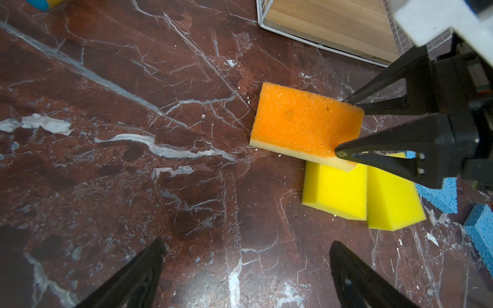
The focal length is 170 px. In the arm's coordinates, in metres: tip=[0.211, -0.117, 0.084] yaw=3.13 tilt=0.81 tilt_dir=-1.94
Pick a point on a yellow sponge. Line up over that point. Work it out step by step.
Yellow sponge: pixel (335, 192)
Spot straight below the gripper: (215, 233)
Offset right in the picture ≈ 0.127 m
Offset up in the picture ≈ 0.036 m
Picture right, in the arm's axes = (cos(yaw), sin(yaw)) = (cos(3.13), sin(3.13)) = (-1.000, 0.012)
Picture up, in the arm's axes = (-sin(yaw), cos(yaw)) = (-0.012, -1.000)
Move = offset right × picture right + offset up × picture up = 0.127 × (-1.000, 0.012) + 0.036 × (-0.012, -1.000) = (-0.127, -0.034) m
Goal = tip + move = (0.211, -0.117) + (-0.127, -0.034) = (0.084, -0.151) m
Distance to move = √((-0.127)² + (-0.034)²) = 0.131 m
Lined up to begin with (within 0.02 m)? 0.131 ≥ 0.02, so no
